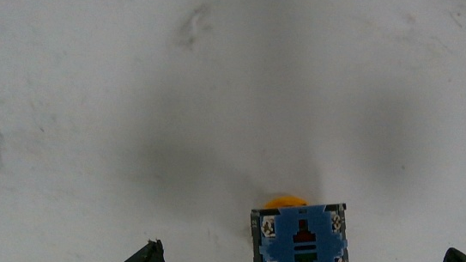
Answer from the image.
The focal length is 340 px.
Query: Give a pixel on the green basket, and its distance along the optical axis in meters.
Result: No green basket in view, so I can't say.
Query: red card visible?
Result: no
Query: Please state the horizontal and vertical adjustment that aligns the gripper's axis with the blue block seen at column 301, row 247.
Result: 0.003 metres right and 0.017 metres down
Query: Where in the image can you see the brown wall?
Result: I don't see a brown wall.
